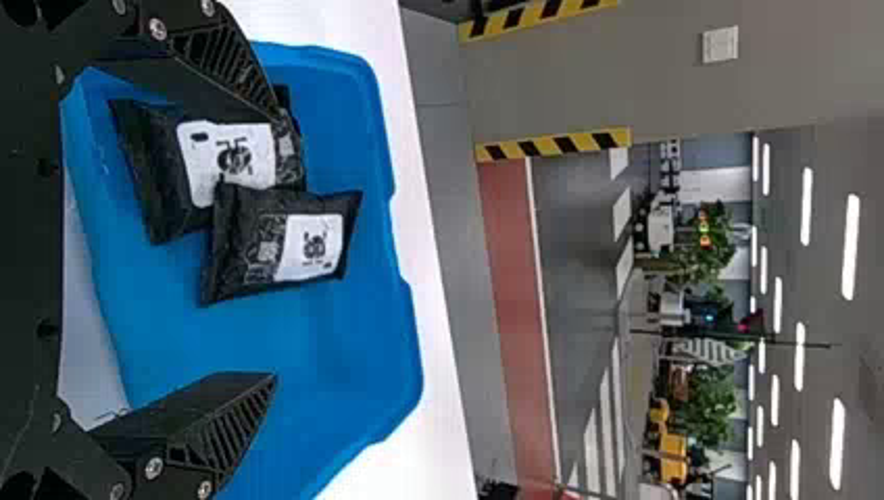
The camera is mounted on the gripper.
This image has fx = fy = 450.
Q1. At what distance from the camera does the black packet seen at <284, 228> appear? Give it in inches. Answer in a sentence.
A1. The black packet seen at <284, 228> lies at roughly 13.5 in from the camera.

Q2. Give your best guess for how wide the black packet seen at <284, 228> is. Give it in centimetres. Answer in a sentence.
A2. The real-world width of the black packet seen at <284, 228> is close to 7.8 cm.

